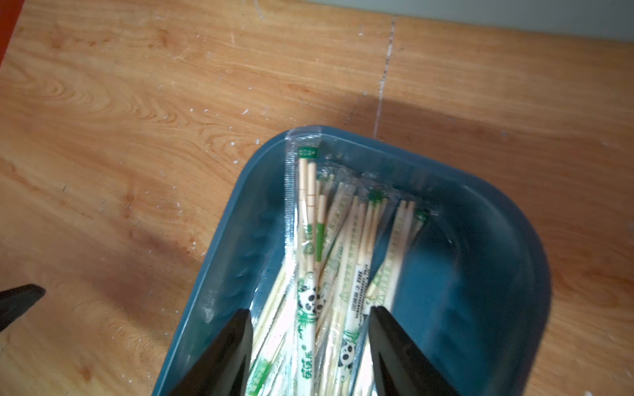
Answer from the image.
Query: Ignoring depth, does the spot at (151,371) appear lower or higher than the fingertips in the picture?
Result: lower
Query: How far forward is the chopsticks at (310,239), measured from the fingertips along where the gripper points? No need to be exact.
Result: approx. 0.07 m
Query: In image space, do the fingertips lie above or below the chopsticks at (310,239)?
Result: below
